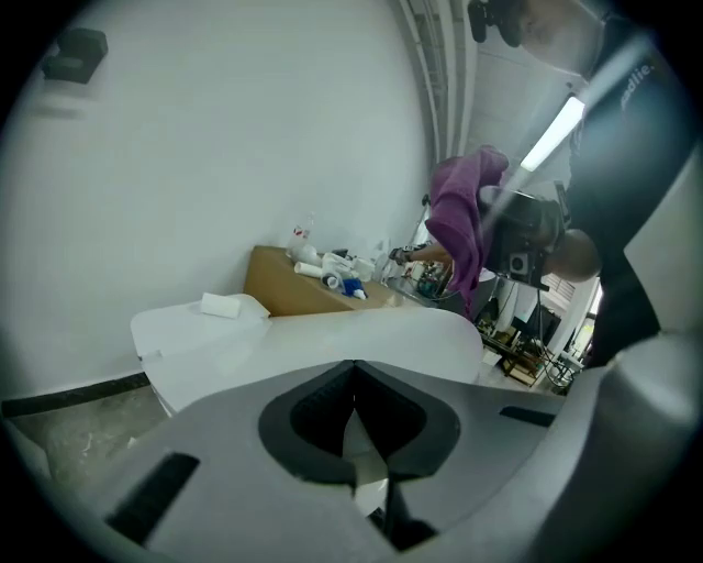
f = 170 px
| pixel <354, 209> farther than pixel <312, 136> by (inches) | 23.2 |
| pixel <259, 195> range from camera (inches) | 22.3 |
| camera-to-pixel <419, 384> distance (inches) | 2.9 |
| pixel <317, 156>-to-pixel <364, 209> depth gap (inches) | 24.6 |
